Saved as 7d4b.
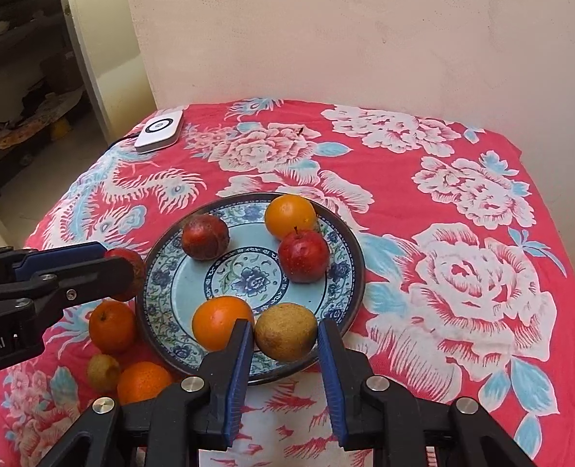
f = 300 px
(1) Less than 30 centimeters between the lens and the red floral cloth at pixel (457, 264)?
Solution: yep
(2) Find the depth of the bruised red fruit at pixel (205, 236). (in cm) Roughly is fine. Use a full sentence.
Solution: The z-distance from the camera to the bruised red fruit at pixel (205, 236) is 19 centimeters.
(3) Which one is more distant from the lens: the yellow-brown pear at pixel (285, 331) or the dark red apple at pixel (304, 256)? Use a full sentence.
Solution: Of the yellow-brown pear at pixel (285, 331) and the dark red apple at pixel (304, 256), the one with the larger depth is the dark red apple.
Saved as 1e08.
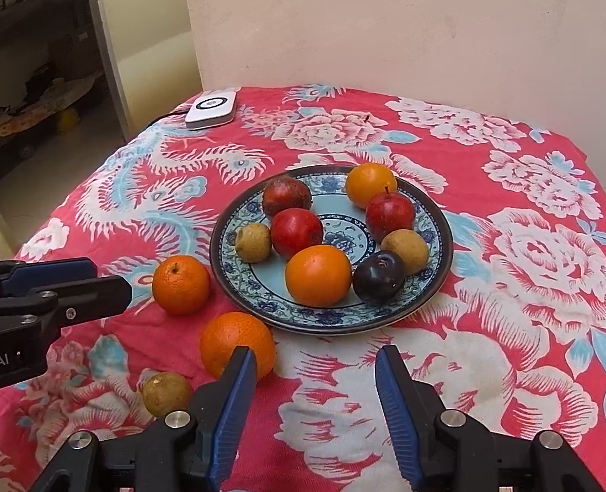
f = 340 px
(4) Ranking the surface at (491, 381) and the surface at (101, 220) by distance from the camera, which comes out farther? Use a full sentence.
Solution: Of the two, the surface at (491, 381) and the surface at (101, 220), the farther is the surface at (101, 220).
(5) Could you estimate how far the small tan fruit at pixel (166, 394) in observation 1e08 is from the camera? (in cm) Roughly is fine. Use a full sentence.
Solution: The distance between the lens and the small tan fruit at pixel (166, 394) in observation 1e08 is 13 centimeters.
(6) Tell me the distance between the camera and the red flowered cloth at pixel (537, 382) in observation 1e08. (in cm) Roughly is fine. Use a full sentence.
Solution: The z-distance from the camera to the red flowered cloth at pixel (537, 382) in observation 1e08 is 13 centimeters.
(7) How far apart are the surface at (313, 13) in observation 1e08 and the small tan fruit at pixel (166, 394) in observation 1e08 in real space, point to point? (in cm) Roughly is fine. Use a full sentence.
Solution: Going straight from the surface at (313, 13) in observation 1e08 to the small tan fruit at pixel (166, 394) in observation 1e08 covers 45 centimeters.
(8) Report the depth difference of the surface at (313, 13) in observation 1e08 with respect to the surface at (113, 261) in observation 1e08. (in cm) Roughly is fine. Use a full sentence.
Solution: Taking the surface at (113, 261) in observation 1e08 as the reference, the surface at (313, 13) in observation 1e08 is farther away by 15 centimeters.
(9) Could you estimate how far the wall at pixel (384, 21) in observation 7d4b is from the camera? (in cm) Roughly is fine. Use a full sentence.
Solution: The wall at pixel (384, 21) in observation 7d4b is at a depth of 29 centimeters.
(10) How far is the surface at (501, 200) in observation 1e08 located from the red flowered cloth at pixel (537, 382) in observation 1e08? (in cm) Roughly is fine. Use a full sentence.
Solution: The distance from the surface at (501, 200) in observation 1e08 to the red flowered cloth at pixel (537, 382) in observation 1e08 is 16 centimeters.
